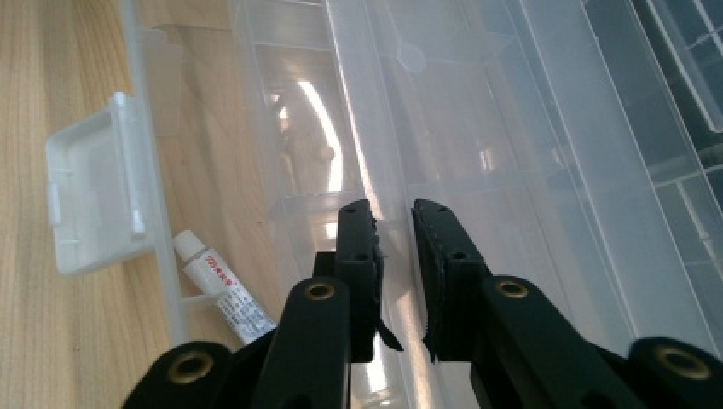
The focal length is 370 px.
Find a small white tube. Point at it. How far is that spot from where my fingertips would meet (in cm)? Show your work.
Where the fingertips would meet: pixel (390, 233), depth ≈ 11.2 cm
Small white tube: pixel (207, 268), depth ≈ 22.2 cm
Ahead = object depth - fingertip depth = 22.2 - 11.2 = 11.0 cm
Right of the fingertips ≈ -10.1 cm
Down from the fingertips ≈ 2.9 cm
Distance = √(ahead² + right² + down²) = √(11.0² + (-10.1)² + 2.9²) = 15.2 cm
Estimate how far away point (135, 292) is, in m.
0.217
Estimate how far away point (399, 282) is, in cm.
12.1
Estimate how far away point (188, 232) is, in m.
0.234
